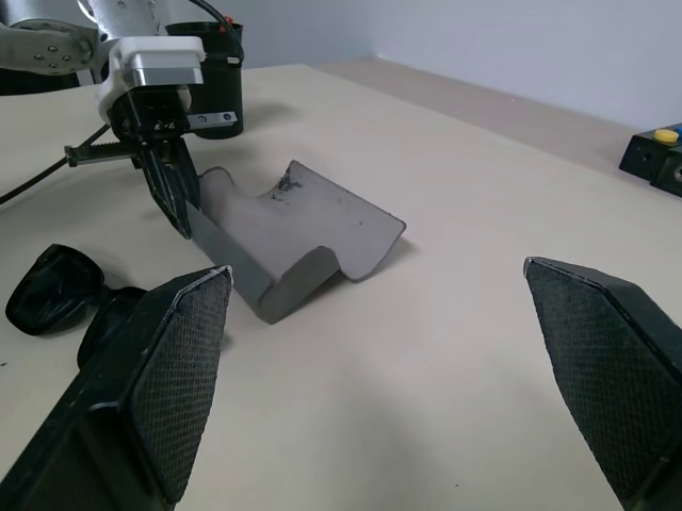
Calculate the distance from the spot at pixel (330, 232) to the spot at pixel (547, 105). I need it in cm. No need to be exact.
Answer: ~53 centimeters
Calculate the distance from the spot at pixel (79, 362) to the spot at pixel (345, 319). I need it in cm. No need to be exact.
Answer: ~14 centimeters
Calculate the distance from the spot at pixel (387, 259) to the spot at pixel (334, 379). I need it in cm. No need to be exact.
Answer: ~11 centimeters
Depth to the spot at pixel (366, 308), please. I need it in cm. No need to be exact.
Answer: ~26 centimeters
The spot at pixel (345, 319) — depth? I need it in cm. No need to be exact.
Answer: ~25 centimeters
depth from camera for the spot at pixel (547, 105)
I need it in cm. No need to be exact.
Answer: ~66 centimeters
